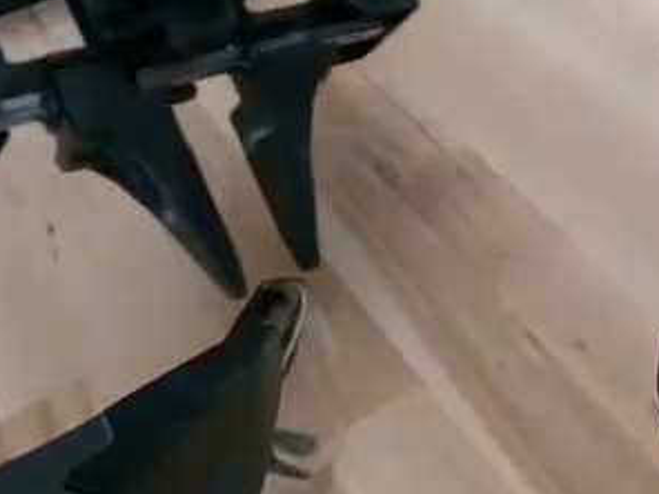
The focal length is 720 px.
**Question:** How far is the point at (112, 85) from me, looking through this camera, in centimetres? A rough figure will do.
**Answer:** 23

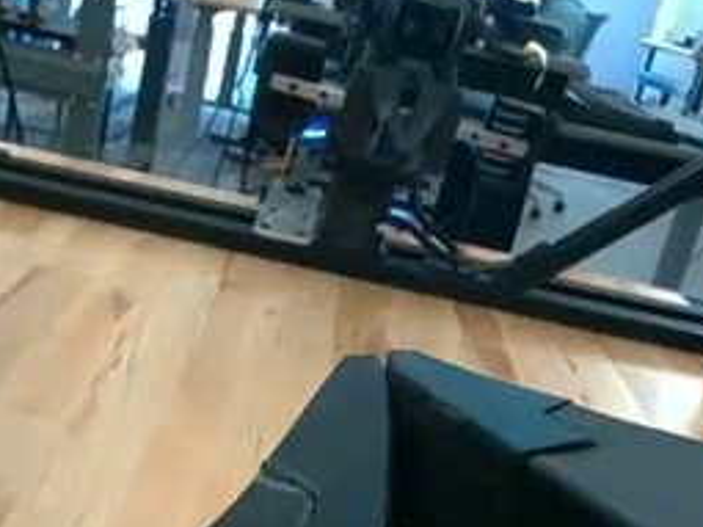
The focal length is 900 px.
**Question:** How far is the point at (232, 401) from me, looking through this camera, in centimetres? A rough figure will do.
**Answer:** 52

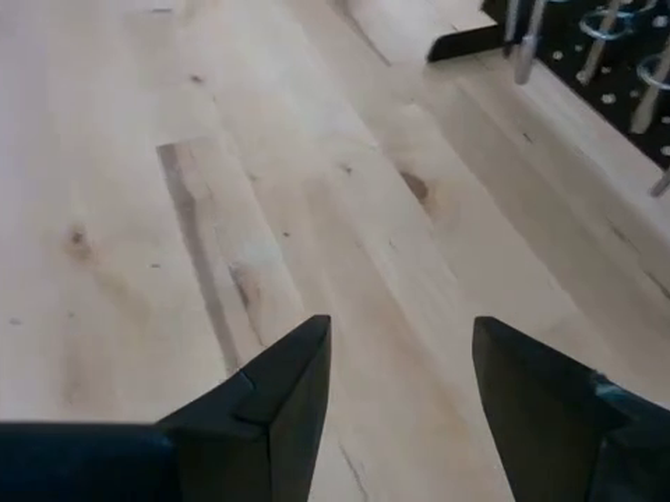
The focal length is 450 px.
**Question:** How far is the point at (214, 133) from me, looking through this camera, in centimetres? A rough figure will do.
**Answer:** 29

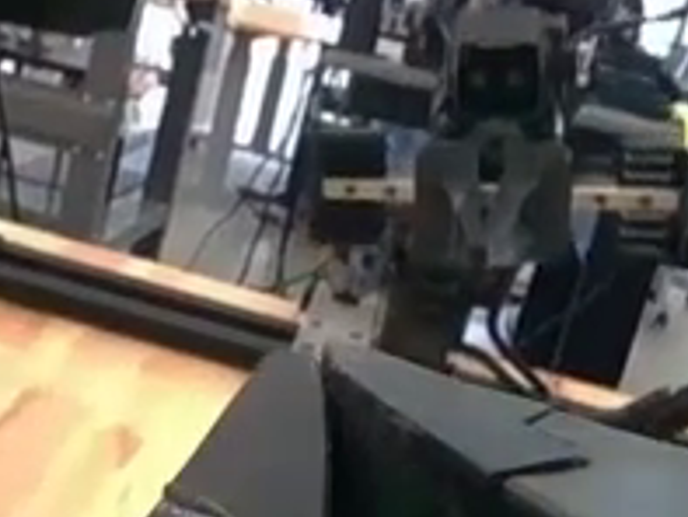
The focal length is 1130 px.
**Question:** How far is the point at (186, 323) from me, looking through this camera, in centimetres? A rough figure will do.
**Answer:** 81

